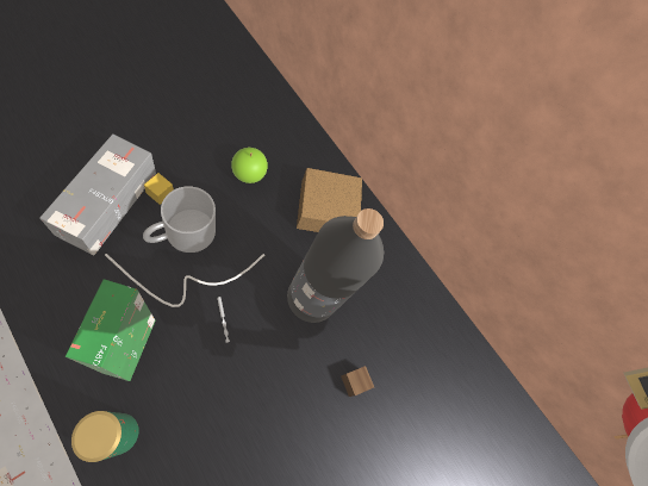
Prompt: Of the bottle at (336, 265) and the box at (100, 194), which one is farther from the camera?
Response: box

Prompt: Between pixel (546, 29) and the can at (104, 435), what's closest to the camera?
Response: can at (104, 435)

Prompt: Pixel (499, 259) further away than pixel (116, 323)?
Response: yes

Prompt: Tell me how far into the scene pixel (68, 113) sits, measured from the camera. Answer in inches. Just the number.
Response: 30

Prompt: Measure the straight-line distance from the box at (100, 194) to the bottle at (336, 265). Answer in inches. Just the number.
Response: 16

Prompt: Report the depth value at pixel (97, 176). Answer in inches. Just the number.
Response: 26

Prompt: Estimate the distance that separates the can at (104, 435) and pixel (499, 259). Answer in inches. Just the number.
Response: 29

